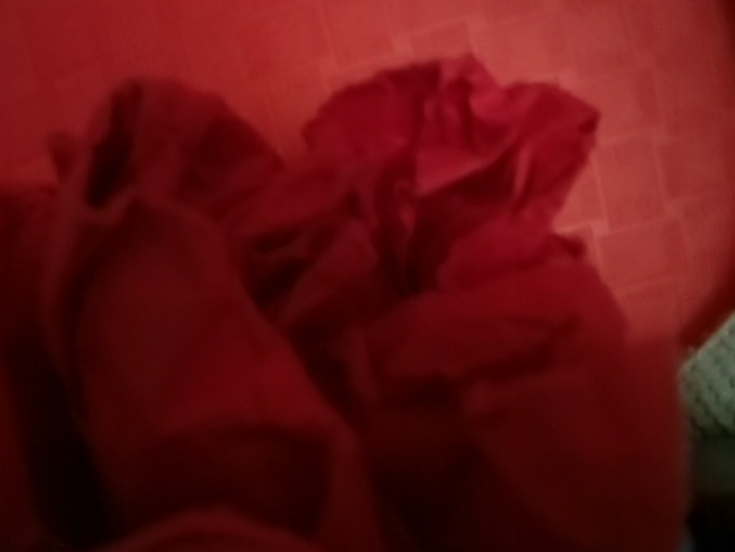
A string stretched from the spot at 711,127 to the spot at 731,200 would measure 0.01 m.
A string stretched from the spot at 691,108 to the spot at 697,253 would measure 0.02 m.
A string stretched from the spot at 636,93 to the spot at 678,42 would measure 0.01 m.
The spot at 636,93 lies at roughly 0.07 m from the camera.
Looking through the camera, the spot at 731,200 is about 0.08 m away.
